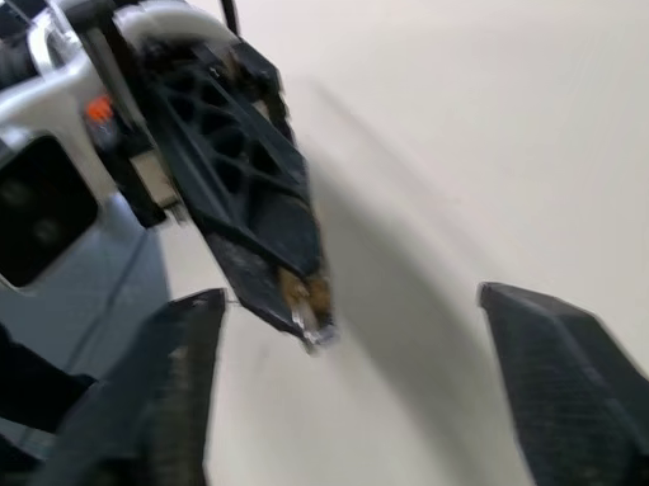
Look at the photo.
In this image, the depth of pixel (173, 314) is roughly 86 mm.
Between pixel (170, 29) and pixel (247, 268), the one lying at greater depth is pixel (170, 29).
From the viewpoint of this photo, pixel (614, 394) is 65 mm away.
From the viewpoint of this photo, pixel (461, 472) is 178 mm away.
The estimated depth of pixel (307, 383) from the camera is 224 mm.
Relative to the camera, pixel (248, 131) sits at a depth of 114 mm.
